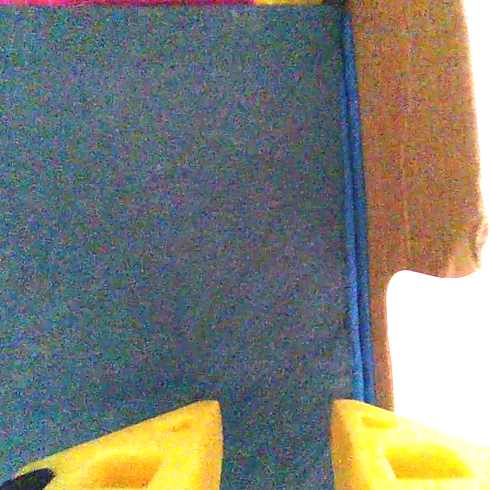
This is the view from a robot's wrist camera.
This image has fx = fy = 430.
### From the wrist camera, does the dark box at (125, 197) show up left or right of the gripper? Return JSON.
{"answer": "left"}

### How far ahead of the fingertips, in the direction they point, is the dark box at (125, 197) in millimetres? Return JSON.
{"answer_mm": 25}

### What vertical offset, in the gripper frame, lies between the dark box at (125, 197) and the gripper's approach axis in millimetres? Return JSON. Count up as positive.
{"up_mm": 43}

